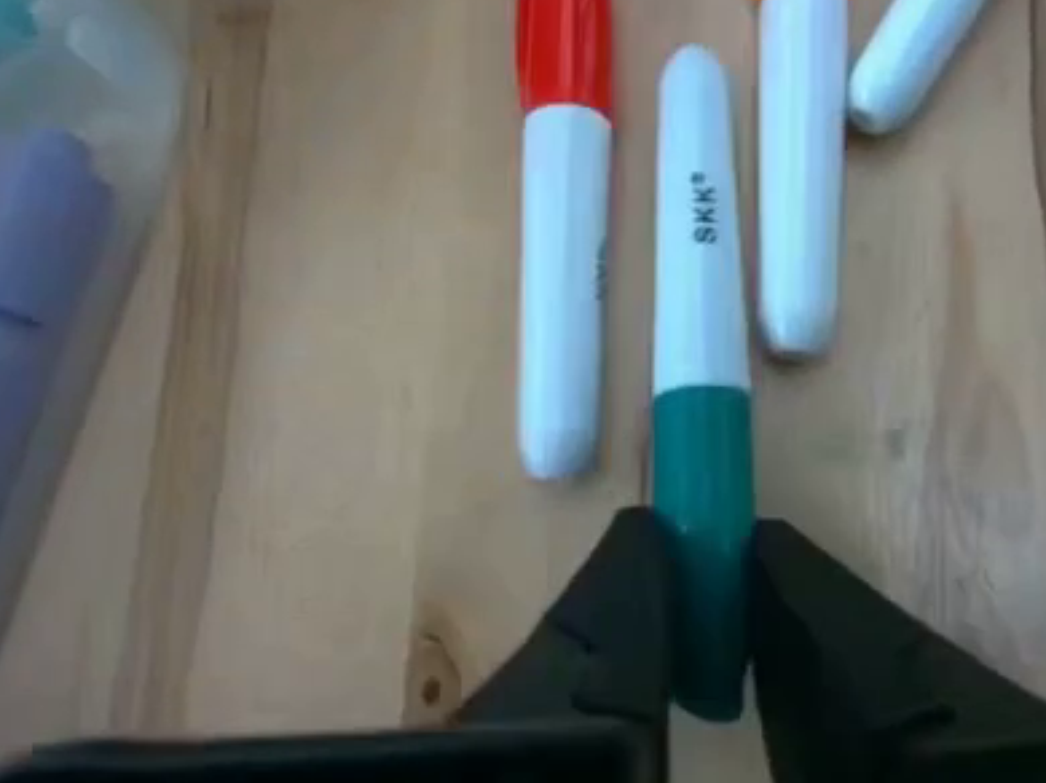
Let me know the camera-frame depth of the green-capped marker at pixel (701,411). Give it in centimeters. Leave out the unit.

10.0

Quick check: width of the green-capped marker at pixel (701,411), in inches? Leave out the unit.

0.4

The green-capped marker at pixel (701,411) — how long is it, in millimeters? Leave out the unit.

83

